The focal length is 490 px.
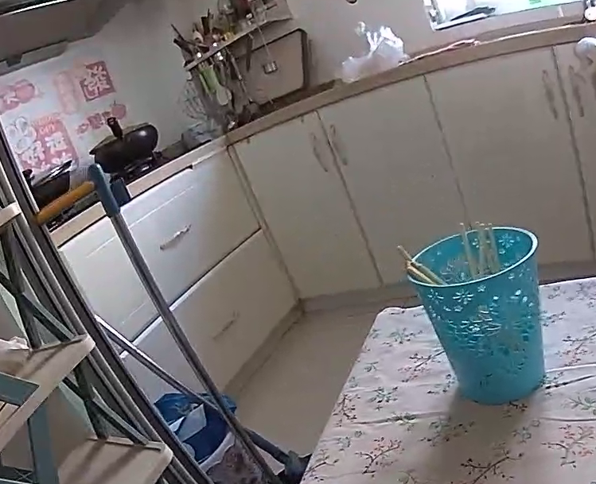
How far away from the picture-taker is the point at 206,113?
7.369 ft

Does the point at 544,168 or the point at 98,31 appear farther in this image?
the point at 98,31

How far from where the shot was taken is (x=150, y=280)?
75.6cm

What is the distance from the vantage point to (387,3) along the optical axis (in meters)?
1.83

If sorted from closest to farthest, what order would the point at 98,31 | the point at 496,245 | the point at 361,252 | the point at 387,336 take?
the point at 496,245 < the point at 387,336 < the point at 361,252 < the point at 98,31

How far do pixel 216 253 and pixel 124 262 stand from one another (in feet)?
1.26

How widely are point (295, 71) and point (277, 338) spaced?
43.54 inches

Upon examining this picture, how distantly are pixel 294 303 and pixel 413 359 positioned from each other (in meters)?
1.34

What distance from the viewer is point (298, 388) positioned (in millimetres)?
1513

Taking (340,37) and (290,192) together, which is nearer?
(290,192)

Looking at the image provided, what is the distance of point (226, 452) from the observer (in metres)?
0.96

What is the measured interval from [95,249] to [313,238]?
2.674 feet

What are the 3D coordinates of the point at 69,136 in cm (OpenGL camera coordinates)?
(-96.2, 47.7, -185.4)

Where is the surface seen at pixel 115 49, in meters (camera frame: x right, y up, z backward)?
(-0.888, 0.921, -2.064)

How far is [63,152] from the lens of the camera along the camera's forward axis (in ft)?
5.98

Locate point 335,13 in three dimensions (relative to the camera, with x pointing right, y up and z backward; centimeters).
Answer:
(9.6, 98.3, -194.3)

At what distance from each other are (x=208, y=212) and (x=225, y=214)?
0.281ft

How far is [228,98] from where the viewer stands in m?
2.17

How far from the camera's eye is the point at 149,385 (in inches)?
51.89

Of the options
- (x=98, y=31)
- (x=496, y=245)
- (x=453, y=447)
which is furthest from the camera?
(x=98, y=31)

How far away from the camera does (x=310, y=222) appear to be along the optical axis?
178.1 centimetres

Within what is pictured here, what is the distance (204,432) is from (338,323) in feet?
3.17

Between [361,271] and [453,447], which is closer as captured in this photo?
[453,447]
